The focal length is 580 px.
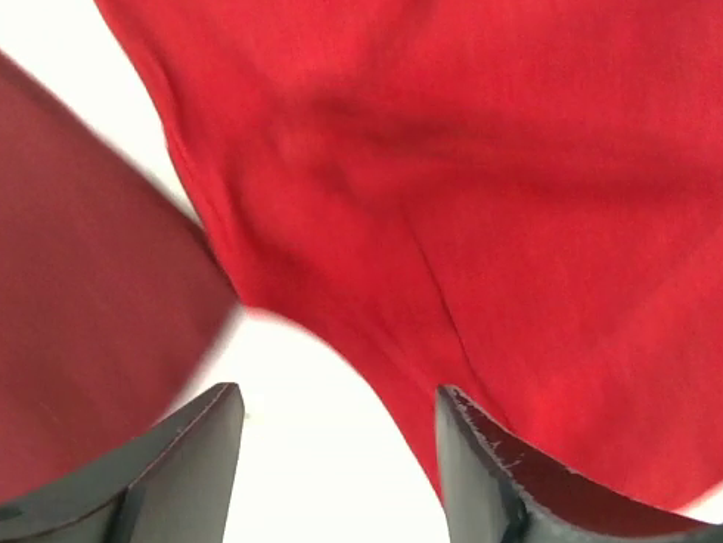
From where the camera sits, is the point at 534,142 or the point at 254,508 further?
the point at 254,508

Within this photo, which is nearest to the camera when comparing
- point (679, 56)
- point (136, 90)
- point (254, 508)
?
point (679, 56)

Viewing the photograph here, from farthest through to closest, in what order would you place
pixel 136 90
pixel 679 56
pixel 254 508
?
pixel 254 508 > pixel 136 90 > pixel 679 56

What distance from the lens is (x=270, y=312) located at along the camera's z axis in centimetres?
24.4

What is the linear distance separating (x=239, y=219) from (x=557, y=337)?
135 mm

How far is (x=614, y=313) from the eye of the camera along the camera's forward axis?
8.81 inches

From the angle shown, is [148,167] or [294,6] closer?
[294,6]

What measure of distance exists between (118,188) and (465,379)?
160 millimetres

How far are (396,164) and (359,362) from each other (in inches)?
3.29

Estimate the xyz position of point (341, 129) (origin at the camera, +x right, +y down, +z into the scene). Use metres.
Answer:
(-0.008, -0.055, 0.224)

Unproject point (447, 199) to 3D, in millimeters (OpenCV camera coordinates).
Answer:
(33, -27, 223)

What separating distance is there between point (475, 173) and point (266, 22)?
9.7 centimetres

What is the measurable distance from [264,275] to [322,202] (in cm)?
3.8

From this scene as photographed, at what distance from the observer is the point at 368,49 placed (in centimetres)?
21.8

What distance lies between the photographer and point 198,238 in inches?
9.13

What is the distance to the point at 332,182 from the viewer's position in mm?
228

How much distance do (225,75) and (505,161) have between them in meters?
0.11

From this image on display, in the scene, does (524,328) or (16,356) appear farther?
(16,356)

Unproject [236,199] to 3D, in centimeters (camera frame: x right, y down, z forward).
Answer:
(-5.0, -2.8, 23.1)

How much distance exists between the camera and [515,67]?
21.1cm

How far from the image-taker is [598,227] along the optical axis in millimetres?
217

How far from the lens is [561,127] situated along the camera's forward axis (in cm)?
21.1

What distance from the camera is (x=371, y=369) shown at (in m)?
0.24
